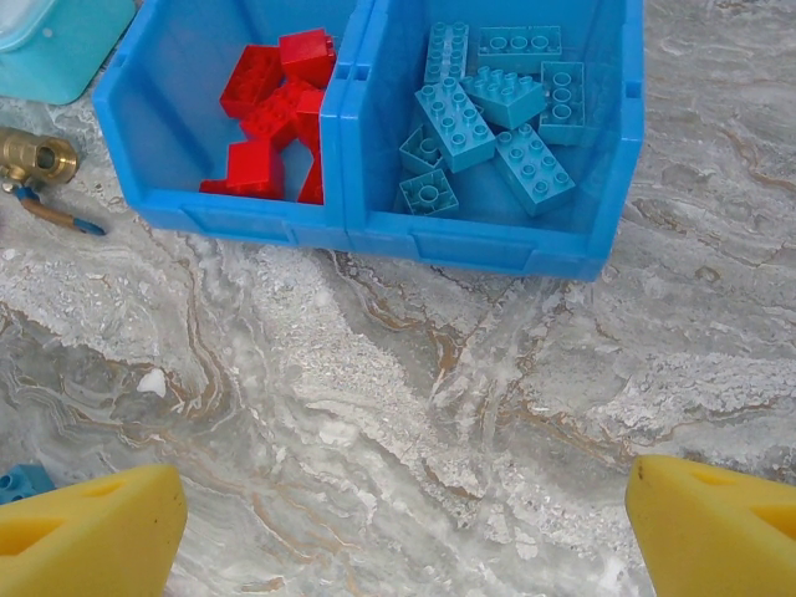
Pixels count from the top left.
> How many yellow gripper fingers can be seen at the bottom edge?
Two
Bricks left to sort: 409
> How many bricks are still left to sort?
409 bricks
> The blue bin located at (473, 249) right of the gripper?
yes
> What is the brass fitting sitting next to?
It is to the left of the bin holding the red bricks, just below a turquoise container.
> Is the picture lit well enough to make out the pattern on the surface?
Yes, the light is bright enough to show the swirling veins clearly.
